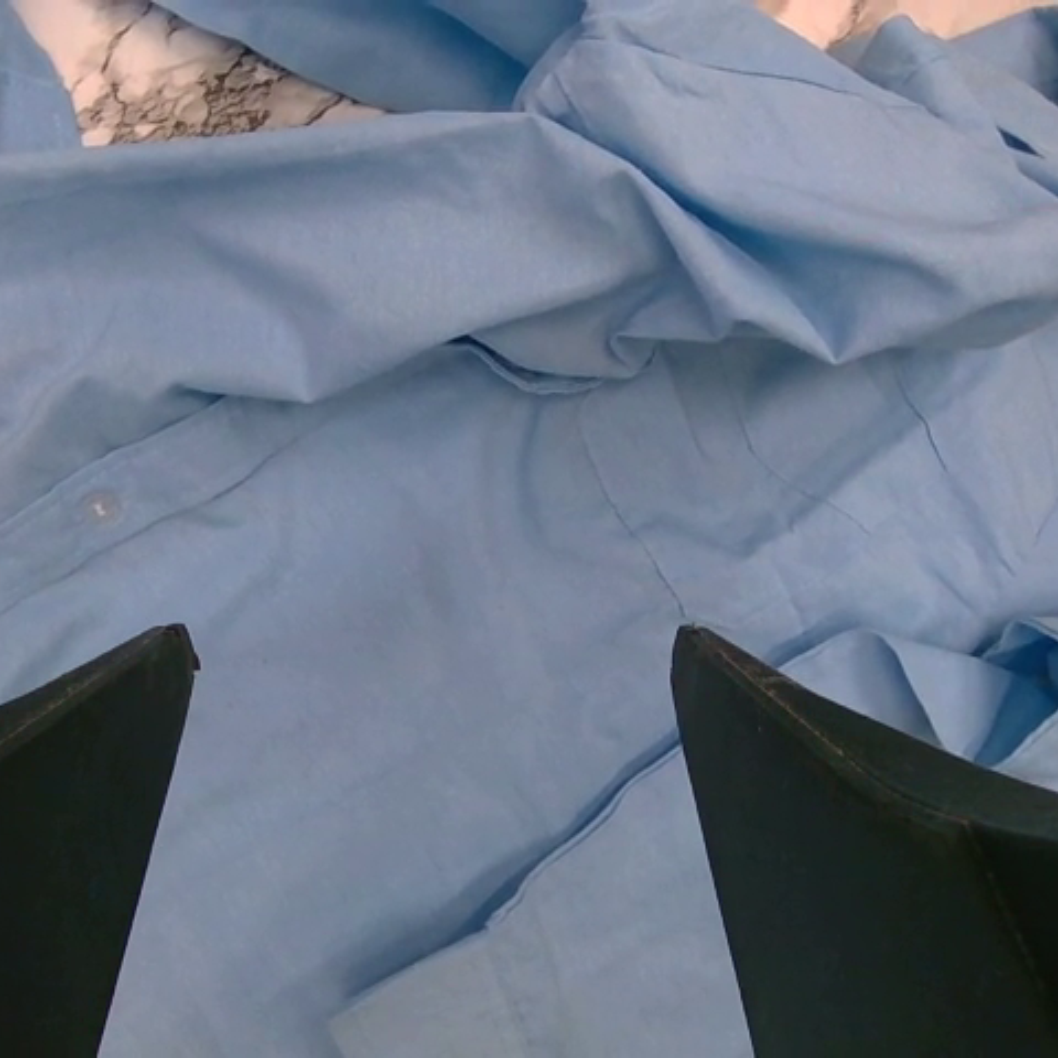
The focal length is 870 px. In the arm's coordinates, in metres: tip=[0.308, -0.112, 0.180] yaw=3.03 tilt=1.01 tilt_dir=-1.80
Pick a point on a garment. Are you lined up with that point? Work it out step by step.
Garment: pixel (902, 435)
Going straight down, the gripper lands at: (368, 647)
Error right in the image ≈ 0.208 m
Error up in the image ≈ 0.081 m
Image right, in the arm's axes = (cos(yaw), sin(yaw)) = (cos(3.03), sin(3.03)) = (-0.994, 0.111)
Image up, in the arm's axes = (-sin(yaw), cos(yaw)) = (-0.111, -0.994)
Move = error right · image right + error up · image up = 0.208 · (-0.994, 0.111) + 0.081 · (-0.111, -0.994) = (-0.216, -0.057) m
New position = tip + move = (0.308, -0.112) + (-0.216, -0.057) = (0.092, -0.169) m
Length of the move = √((-0.216)² + (-0.057)²) = 0.223 m
Lined up (within 0.02 m)? 0.223 ≥ 0.02, so no
